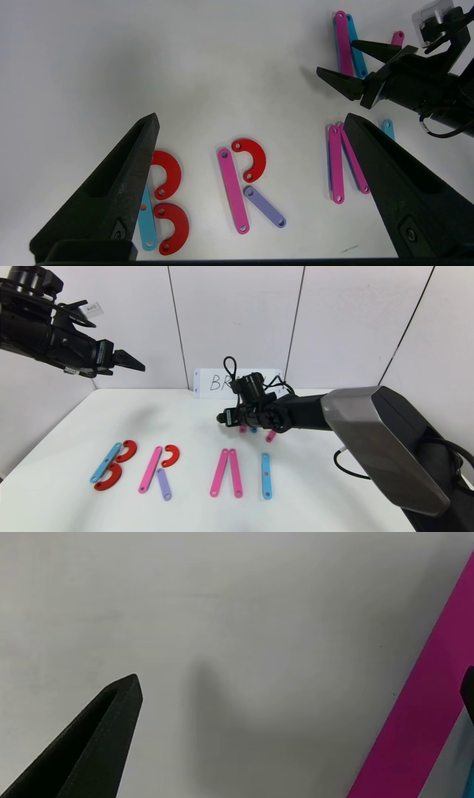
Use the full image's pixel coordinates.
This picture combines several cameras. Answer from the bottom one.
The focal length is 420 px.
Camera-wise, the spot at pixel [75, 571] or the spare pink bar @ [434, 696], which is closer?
the spare pink bar @ [434, 696]
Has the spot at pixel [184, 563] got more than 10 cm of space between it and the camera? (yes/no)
yes
